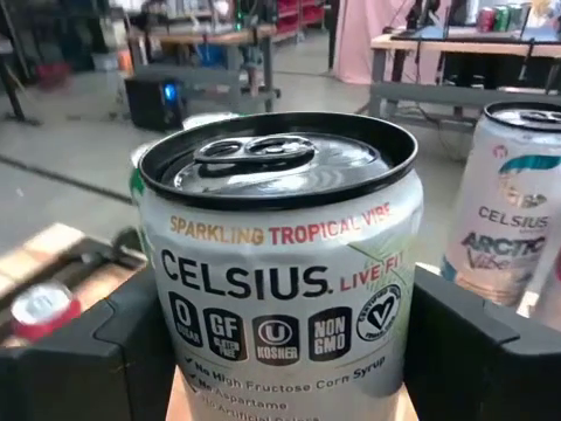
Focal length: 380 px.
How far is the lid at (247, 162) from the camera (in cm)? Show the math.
Real span: about 5.2 cm
Edge pixels: (140, 168), (415, 153)
Apparent span = sqrt((415 - 140)^2 + (168 - 153)^2) = 275 px
Depth = focal length * real span / apparent span = 380 * 5.2 / 275 = 7.2 cm
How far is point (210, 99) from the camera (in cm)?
357.5
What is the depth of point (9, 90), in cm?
384.8
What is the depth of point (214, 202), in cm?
5.9
